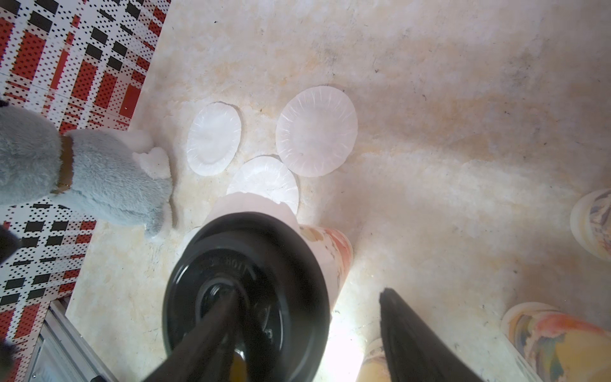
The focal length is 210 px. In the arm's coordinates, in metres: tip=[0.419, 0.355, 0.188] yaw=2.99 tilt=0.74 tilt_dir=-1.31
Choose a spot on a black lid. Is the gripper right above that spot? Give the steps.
Black lid: pixel (280, 261)
Where the gripper would land: (308, 309)
Offset right in the image ≈ -0.008 m
Offset up in the image ≈ 0.020 m
Image right, in the arm's axes = (cos(yaw), sin(yaw)) = (cos(2.99), sin(2.99)) = (-0.989, 0.151)
Image up, in the arm's axes = (-sin(yaw), cos(yaw)) = (-0.151, -0.989)
Move = offset right · image right + offset up · image up = -0.008 · (-0.989, 0.151) + 0.020 · (-0.151, -0.989) = (0.005, -0.021) m
New position = tip + move = (0.419, 0.355) + (0.005, -0.021) = (0.424, 0.334) m
Length of the move = √(0.005² + (-0.021)²) = 0.022 m
Lined up (within 0.02 m)? 0.022 ≥ 0.02, so no
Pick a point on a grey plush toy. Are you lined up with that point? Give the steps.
Grey plush toy: pixel (98, 171)
Where the gripper would land: (308, 309)
Offset right in the image ≈ -0.335 m
Offset up in the image ≈ 0.108 m
Image right, in the arm's axes = (cos(yaw), sin(yaw)) = (cos(2.99), sin(2.99)) = (-0.989, 0.151)
Image up, in the arm's axes = (-sin(yaw), cos(yaw)) = (-0.151, -0.989)
Move = offset right · image right + offset up · image up = -0.335 · (-0.989, 0.151) + 0.108 · (-0.151, -0.989) = (0.315, -0.157) m
New position = tip + move = (0.419, 0.355) + (0.315, -0.157) = (0.734, 0.198) m
Length of the move = √(0.315² + (-0.157)²) = 0.352 m
Lined up (within 0.02 m)? 0.352 ≥ 0.02, so no
